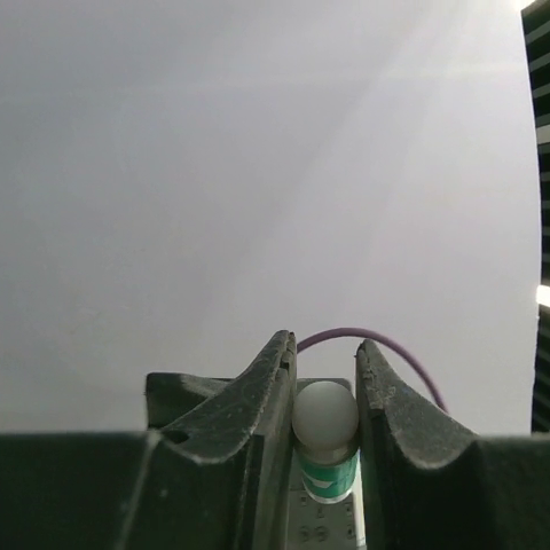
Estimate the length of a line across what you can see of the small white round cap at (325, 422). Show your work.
Physical size ≈ 1.9 cm
Edge pixels: (325, 380), (325, 450)
Apparent size = 450 - 380 = 70 px
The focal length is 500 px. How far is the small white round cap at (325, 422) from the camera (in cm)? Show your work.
Distance from the camera = focal length × physical size / apparent size = 500 × 1.9 / 70 = 13.6 cm
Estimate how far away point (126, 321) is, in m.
0.784
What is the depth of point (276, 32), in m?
0.745
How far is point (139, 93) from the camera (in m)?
0.746
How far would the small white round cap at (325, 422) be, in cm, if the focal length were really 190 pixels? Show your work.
Distance from the camera = focal length × physical size / apparent size = 190 × 1.9 / 70 = 5.2 cm
